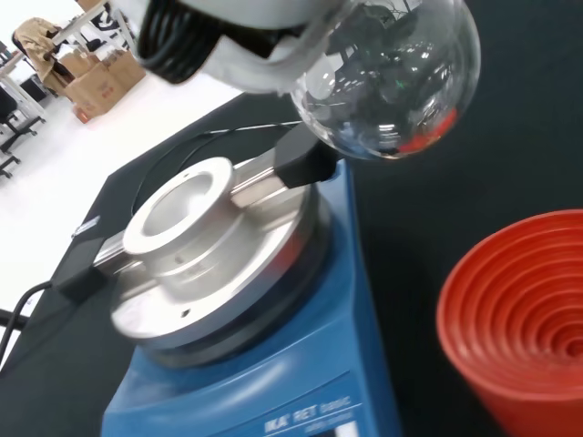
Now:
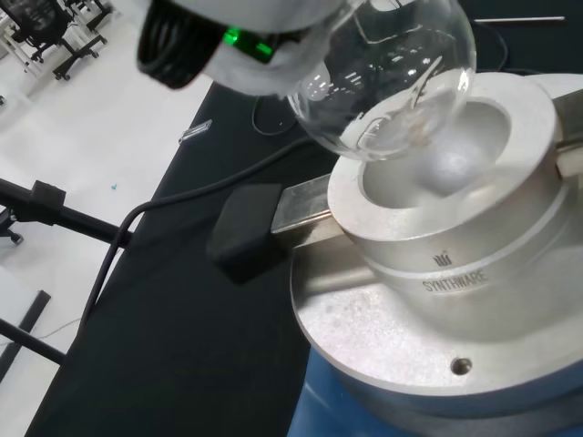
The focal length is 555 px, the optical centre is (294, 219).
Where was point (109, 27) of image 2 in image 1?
[24, 147]
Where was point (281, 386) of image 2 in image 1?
hidden
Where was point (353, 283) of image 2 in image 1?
[145, 289]
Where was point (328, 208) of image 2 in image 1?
[123, 244]
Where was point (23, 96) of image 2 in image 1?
out of view
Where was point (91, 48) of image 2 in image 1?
[4, 169]
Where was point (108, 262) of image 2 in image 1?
[5, 342]
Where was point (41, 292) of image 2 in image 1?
out of view
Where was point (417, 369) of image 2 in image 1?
[166, 322]
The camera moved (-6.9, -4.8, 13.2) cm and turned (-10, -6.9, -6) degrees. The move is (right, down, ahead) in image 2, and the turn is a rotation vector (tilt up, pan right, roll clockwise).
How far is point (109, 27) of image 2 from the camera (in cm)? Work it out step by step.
In image 1: (24, 147)
Lens distortion: small
Without the rotation = (24, 147) rotated by (10, 6.9, 6) degrees = (107, 27)
Shift in x = 107 - 109 = -2 px, too small to triangulate
Estimated depth ≈ 601.2 cm
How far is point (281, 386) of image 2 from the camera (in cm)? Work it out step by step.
In image 1: hidden, so can't triangulate
Estimated depth ≈ 31.6 cm
